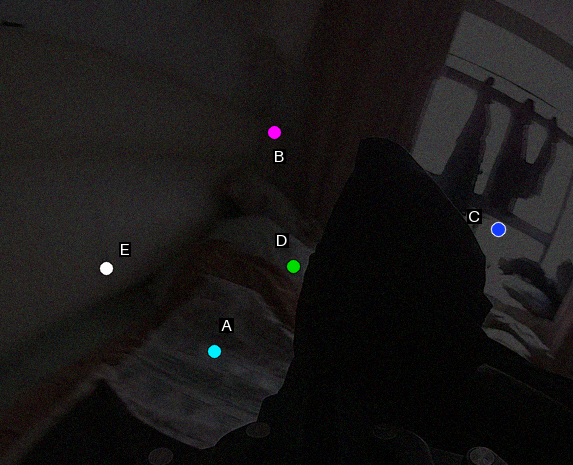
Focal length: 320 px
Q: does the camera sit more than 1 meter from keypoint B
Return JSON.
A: {"value": true}
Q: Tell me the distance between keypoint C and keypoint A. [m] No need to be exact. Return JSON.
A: {"value_m": 2.56}
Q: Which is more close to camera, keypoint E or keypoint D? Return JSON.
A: {"value": "keypoint E"}
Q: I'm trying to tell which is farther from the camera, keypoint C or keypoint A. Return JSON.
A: {"value": "keypoint C"}
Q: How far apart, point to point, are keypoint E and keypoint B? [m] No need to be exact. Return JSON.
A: {"value_m": 1.19}
